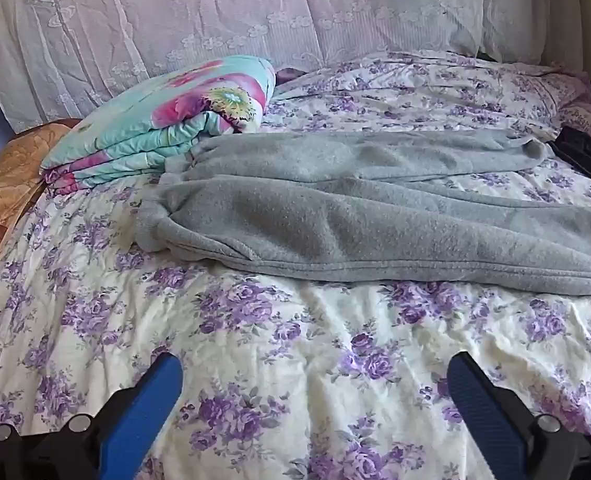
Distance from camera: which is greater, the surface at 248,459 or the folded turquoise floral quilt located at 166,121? folded turquoise floral quilt located at 166,121
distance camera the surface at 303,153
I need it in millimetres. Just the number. 376
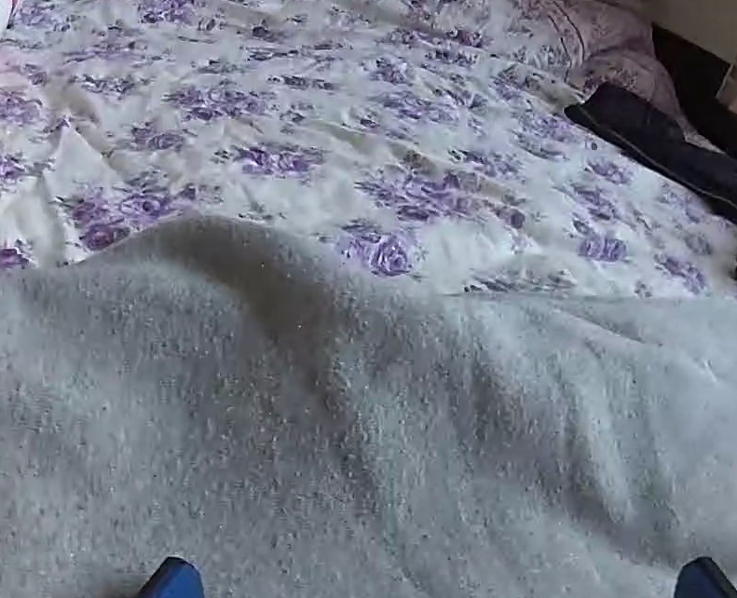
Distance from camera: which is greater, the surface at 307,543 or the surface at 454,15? surface at 454,15
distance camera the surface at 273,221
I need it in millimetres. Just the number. 266
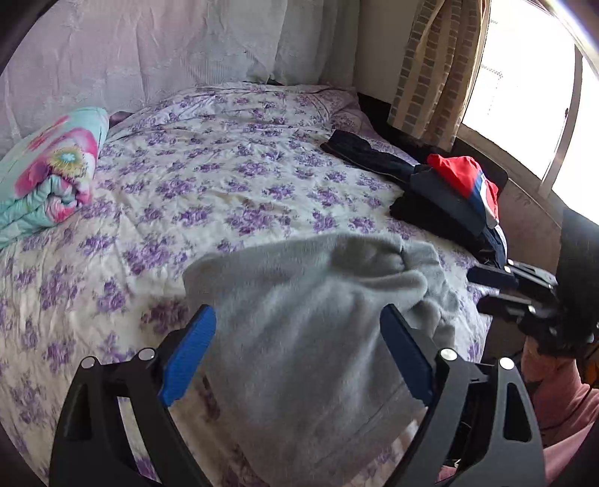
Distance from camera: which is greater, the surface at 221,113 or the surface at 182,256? surface at 221,113
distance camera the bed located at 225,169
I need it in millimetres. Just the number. 431
